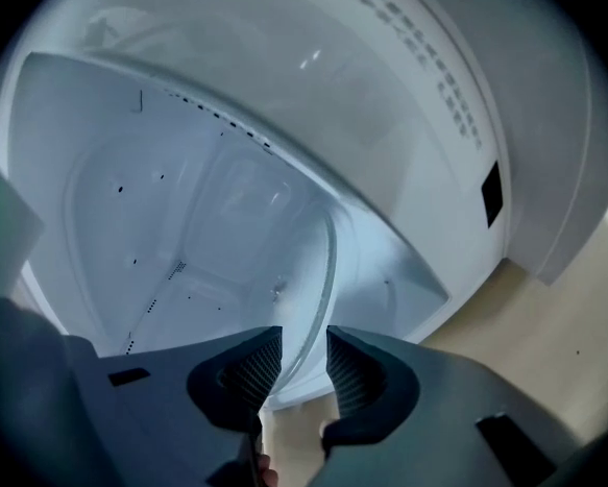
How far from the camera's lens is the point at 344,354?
0.07 metres

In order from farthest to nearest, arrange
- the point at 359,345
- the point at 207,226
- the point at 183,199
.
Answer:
the point at 207,226
the point at 183,199
the point at 359,345

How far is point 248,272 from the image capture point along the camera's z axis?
1.036ft

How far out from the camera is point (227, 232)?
11.05 inches

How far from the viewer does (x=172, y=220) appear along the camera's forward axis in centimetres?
21.4

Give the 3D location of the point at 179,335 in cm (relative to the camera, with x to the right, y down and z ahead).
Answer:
(-20.1, 14.6, 19.2)

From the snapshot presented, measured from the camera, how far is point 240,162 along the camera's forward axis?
0.756 feet

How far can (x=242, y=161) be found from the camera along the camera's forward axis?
0.23 meters

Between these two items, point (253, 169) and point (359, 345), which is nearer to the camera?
point (359, 345)

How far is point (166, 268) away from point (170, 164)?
19.1 centimetres

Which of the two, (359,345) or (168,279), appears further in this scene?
(168,279)

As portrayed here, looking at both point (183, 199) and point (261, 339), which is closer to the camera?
point (261, 339)

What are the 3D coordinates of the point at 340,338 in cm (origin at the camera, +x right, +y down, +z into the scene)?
(2.0, 5.3, 7.8)

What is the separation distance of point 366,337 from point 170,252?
0.33 m

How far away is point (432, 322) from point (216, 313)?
0.34 m

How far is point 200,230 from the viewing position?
27.3 cm

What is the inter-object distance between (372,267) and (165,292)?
330mm

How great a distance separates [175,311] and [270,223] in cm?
23.3

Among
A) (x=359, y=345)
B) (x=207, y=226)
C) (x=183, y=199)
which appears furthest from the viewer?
(x=207, y=226)

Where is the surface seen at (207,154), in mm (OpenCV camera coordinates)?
(-141, -131, 194)

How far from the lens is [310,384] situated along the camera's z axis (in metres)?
0.10

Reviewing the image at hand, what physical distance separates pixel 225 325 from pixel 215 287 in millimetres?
90

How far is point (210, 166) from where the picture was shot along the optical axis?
214mm
